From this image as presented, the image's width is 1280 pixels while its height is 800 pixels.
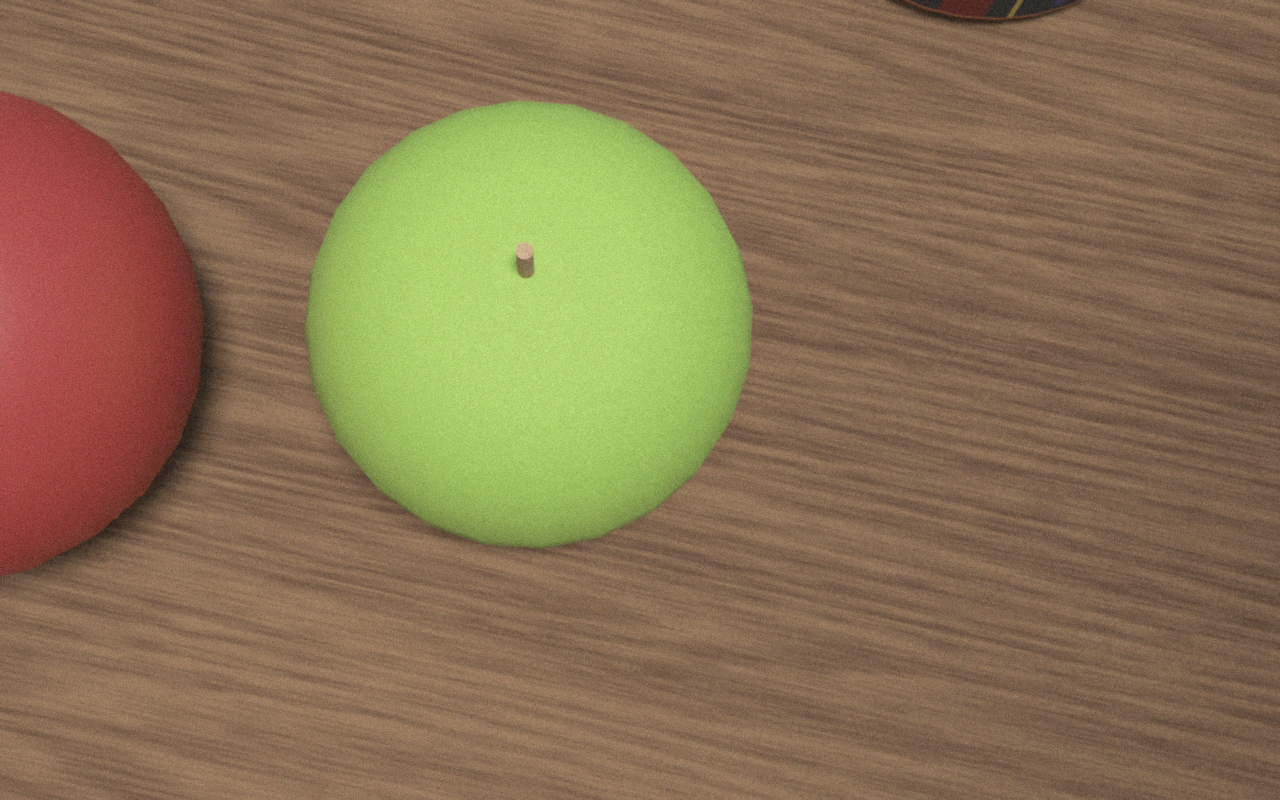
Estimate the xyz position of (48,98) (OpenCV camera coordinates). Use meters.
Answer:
(-0.116, -0.059, 0.297)

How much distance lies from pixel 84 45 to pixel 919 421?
180mm

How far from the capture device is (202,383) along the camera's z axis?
0.288 meters

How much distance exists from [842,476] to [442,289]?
10.0cm

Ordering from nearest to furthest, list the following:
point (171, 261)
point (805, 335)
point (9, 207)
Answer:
1. point (9, 207)
2. point (171, 261)
3. point (805, 335)

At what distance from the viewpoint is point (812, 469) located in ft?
0.953

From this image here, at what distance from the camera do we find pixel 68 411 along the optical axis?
8.83 inches

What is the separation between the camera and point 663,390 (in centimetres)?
23.0

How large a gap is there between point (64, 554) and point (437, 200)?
109mm

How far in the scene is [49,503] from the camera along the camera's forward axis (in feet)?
0.755

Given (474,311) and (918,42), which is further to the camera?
(918,42)

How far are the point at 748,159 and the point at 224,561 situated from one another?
0.417ft

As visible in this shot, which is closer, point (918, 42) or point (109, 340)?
point (109, 340)

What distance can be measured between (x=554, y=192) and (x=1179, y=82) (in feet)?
0.496

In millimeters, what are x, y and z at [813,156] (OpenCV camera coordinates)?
(35, -48, 303)

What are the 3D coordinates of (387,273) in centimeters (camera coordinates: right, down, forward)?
(-3.8, -1.9, 22.8)

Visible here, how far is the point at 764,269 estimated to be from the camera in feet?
0.976

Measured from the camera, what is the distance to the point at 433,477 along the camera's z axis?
233mm

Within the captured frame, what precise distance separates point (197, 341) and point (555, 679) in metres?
0.089

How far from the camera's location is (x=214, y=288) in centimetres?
29.1

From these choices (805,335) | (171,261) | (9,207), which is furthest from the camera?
(805,335)

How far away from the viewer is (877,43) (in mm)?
308

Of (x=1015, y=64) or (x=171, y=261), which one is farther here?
(x=1015, y=64)
